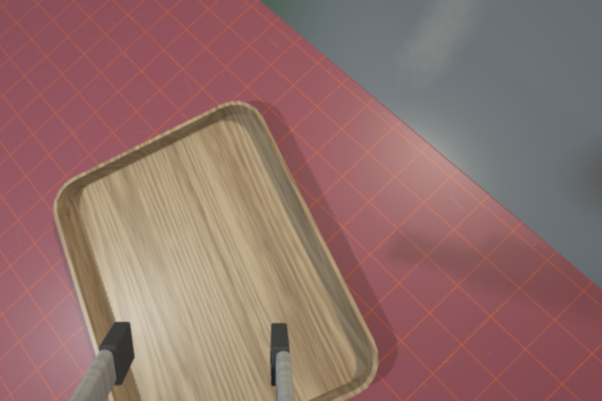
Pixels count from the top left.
offset from gripper axis to point 332,170 ... 9.5 cm right, 2.9 cm up
point 572,366 offset from gripper (L/R) ... 27.6 cm right
up-down alignment to point 572,366, tool frame ... 10.9 cm down
